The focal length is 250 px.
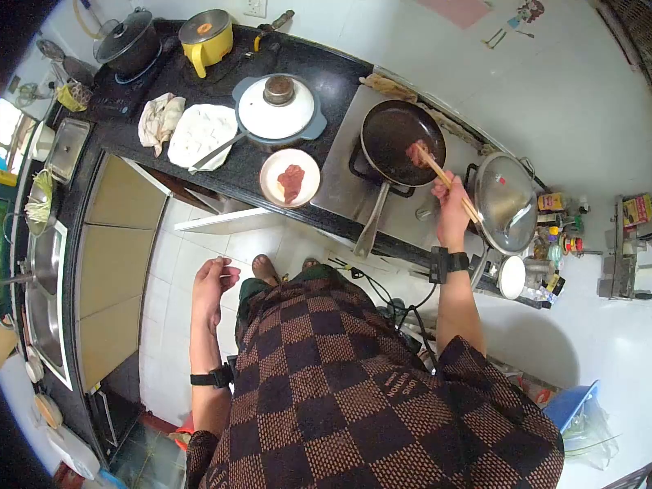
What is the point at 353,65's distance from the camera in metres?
0.675

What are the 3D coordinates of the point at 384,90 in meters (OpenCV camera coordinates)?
(0.176, -0.503, 0.686)

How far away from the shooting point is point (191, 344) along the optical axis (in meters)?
0.383

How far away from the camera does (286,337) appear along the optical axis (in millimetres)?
339

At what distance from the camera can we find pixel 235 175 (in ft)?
2.105

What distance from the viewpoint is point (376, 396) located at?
8.93 inches

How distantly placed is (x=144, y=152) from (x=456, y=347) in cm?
96.0

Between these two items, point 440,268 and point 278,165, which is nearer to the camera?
point 440,268

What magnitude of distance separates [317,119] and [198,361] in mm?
601

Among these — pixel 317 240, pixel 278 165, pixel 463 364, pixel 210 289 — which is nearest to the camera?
pixel 463 364

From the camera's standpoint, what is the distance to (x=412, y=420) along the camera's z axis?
0.184 metres

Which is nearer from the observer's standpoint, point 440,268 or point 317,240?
point 440,268

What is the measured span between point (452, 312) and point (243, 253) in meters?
1.185

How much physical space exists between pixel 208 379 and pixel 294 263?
109.9 cm

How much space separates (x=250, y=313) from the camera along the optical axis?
524 millimetres

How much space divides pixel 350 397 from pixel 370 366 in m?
0.053

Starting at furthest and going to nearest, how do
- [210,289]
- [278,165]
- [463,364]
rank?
[278,165], [210,289], [463,364]

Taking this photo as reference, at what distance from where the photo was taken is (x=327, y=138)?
2.236 ft

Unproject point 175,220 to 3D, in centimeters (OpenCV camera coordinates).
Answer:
(-90.7, -13.9, 129.3)

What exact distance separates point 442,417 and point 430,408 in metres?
0.017

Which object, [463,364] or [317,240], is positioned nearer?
[463,364]

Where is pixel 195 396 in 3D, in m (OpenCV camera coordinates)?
(-0.245, 0.269, 0.345)

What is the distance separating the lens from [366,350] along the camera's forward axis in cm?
31.4
